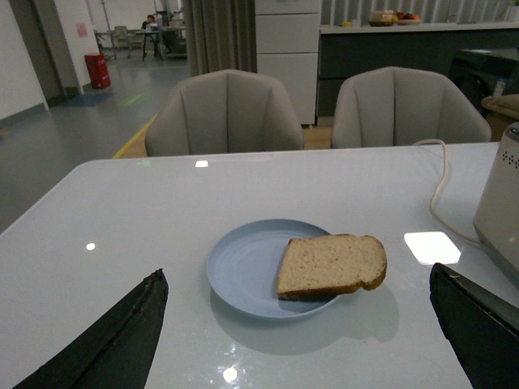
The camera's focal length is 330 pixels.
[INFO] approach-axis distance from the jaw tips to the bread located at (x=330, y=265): 24.2 cm
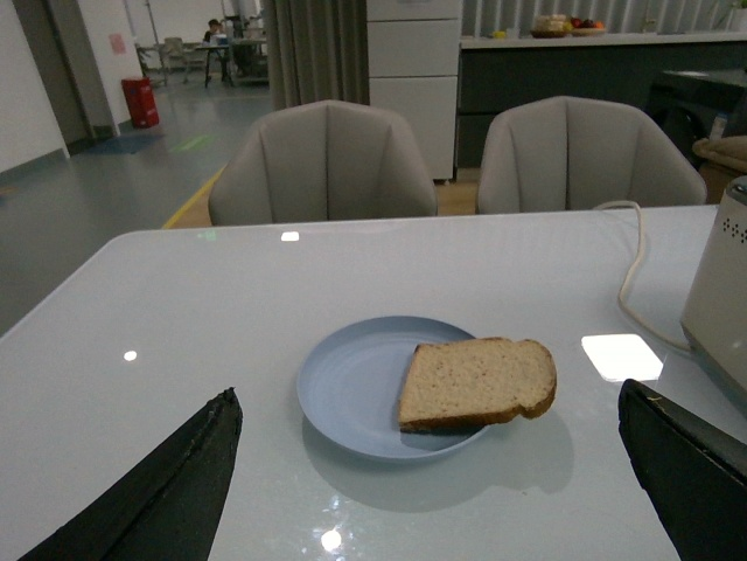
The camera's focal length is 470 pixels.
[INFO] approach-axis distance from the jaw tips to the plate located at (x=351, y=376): 29.2 cm
